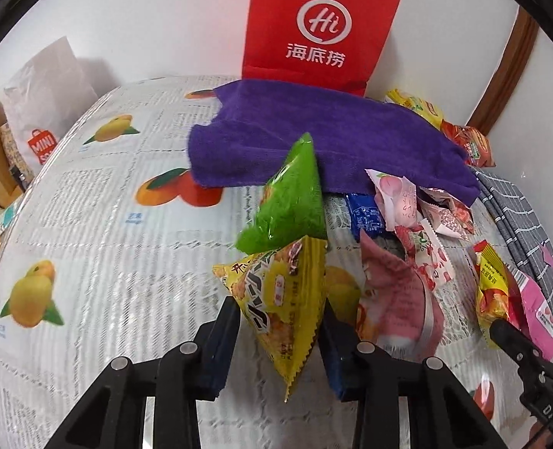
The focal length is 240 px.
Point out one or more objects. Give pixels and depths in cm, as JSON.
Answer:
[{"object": "green pack", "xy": [290, 203], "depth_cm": 13.6}, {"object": "yellow triangular pack", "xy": [280, 295], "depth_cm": 8.5}, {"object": "purple towel", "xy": [338, 141], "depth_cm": 28.7}, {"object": "fruit-print tablecloth", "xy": [87, 214], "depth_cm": 16.7}]

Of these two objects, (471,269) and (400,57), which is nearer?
(471,269)

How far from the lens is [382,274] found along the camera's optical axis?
0.129 metres

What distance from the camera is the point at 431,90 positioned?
45.6 cm

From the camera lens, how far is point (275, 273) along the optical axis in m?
0.087

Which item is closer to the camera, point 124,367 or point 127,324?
point 124,367

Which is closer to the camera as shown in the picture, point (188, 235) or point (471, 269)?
point (188, 235)

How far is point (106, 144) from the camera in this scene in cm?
23.0

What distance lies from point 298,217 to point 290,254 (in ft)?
0.167

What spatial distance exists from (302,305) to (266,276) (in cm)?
1.8

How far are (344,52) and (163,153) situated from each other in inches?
12.67

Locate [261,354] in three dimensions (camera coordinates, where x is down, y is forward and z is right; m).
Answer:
(0.076, 0.124, -0.009)

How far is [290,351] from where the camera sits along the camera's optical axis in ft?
0.269

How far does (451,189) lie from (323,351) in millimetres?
262

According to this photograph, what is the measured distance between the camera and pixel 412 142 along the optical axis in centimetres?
33.1

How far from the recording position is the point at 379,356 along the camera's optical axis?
66 millimetres

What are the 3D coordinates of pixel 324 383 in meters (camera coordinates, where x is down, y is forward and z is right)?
(0.094, 0.116, 0.029)

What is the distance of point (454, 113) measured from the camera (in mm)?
506
